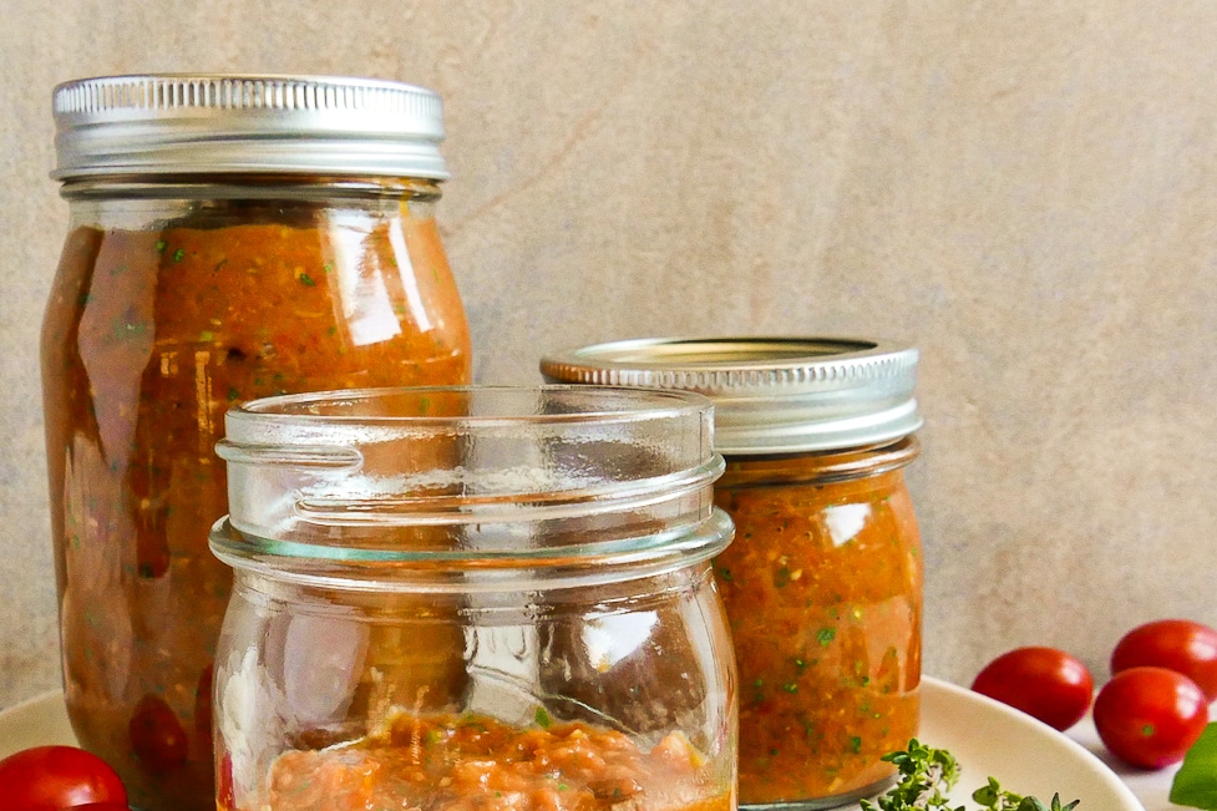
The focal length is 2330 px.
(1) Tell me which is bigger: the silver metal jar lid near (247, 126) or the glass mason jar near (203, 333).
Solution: glass mason jar
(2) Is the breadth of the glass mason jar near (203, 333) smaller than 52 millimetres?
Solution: no
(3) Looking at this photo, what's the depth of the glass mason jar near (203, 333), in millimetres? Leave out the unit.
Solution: 439
